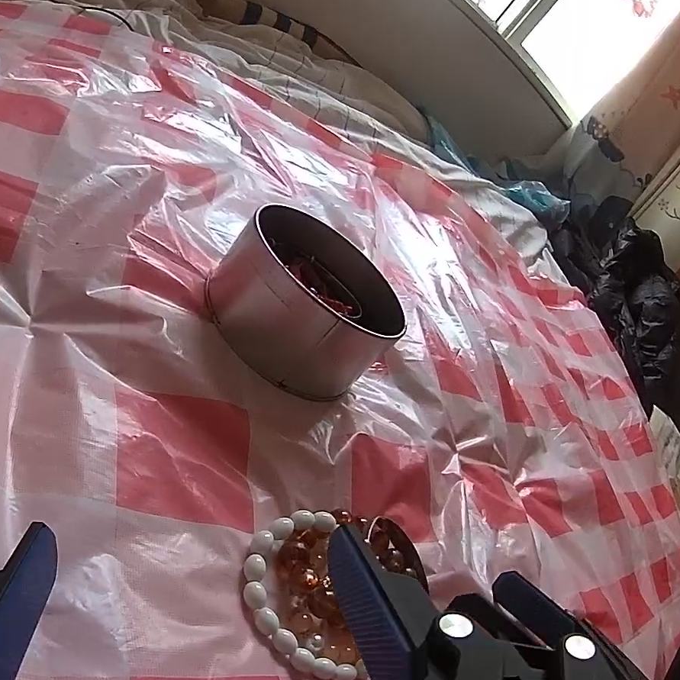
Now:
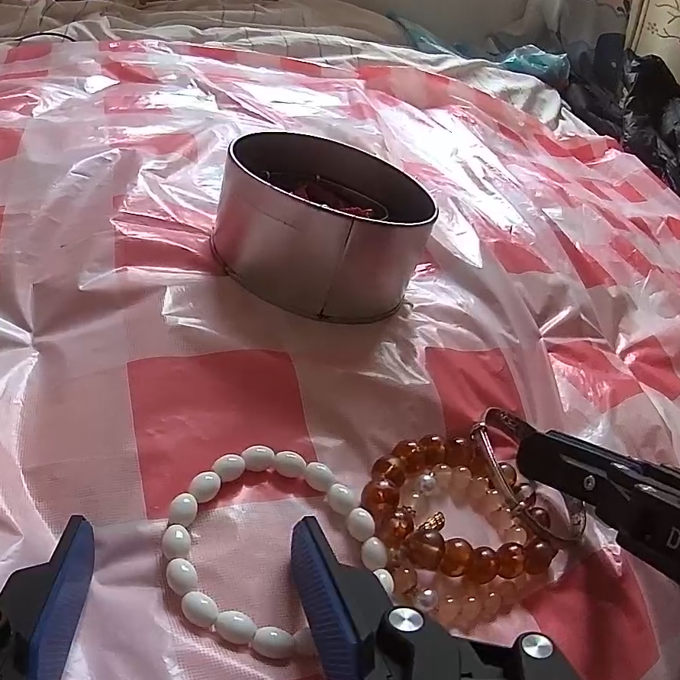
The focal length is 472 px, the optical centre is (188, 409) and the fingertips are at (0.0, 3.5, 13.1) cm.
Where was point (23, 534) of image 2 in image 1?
[3, 501]
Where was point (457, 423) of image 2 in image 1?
[364, 506]
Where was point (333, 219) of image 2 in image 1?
[320, 310]
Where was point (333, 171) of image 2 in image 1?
[328, 258]
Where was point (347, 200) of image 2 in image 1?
[330, 287]
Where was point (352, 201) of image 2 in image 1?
[334, 290]
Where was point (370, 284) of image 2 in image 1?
[329, 372]
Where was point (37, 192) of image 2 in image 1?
[69, 182]
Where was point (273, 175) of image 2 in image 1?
[278, 245]
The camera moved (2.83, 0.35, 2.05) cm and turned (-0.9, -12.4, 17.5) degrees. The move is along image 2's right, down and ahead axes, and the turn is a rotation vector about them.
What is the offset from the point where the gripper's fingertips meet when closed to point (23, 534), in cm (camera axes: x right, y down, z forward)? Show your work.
In image 1: (3, 501)
Lens distortion: significant, but it mostly cancels in the depth
Without the rotation = (3, 501) rotated by (0.9, 12.4, -17.5) degrees = (145, 522)
Disparity in x = 145 − 23 = 122 px
Pixels from centre = 145 − 188 = -43 px
Depth = (focal length × move right − pixels from centre × move ahead) ÷ disparity = (472 × 2.83 − (-43) × 2.05) ÷ 122 = (1335.76 − (-88.15)) ÷ 122 = 1423.91 ÷ 122 = 11.7 cm
Right of the camera ≈ -4.4 cm
Down from the camera ≈ 3.3 cm
From the fingertips = (right, down, depth) − fingertips = (-4.4, 3.3, 11.7) − (0.0, 3.5, 13.1) = (-4.4, -0.2, -1.4) cm
Between the fingers? maybe
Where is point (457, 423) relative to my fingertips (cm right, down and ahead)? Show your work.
In image 1: (364, 506)
Lens distortion: too large to triangulate
Depth by eye ≈ 15.8 cm
Right of the camera ≈ 10.2 cm
Down from the camera ≈ 0.6 cm
From the fingertips = (right, down, depth) − fingertips = (10.2, 0.6, 15.8) − (0.0, 3.5, 13.1) = (10.2, -2.9, 2.7) cm
Between the fingers? no
